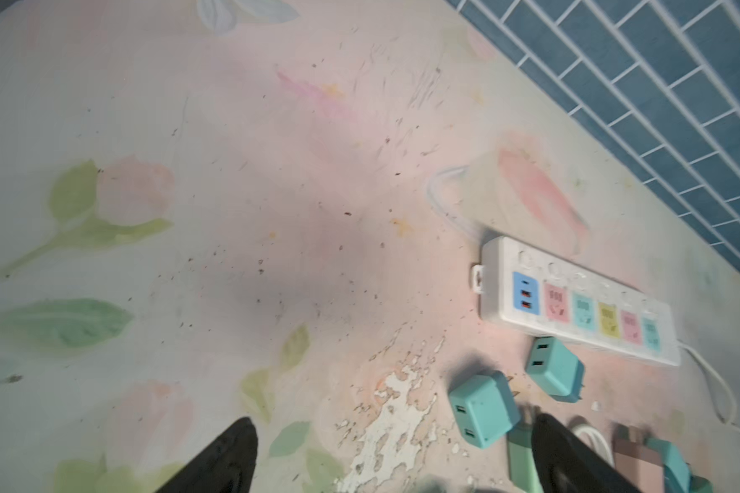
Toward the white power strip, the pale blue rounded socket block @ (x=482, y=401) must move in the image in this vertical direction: up.
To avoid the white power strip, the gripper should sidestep left.
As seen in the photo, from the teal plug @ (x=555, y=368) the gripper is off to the left.
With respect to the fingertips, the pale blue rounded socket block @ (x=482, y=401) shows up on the right side of the frame.
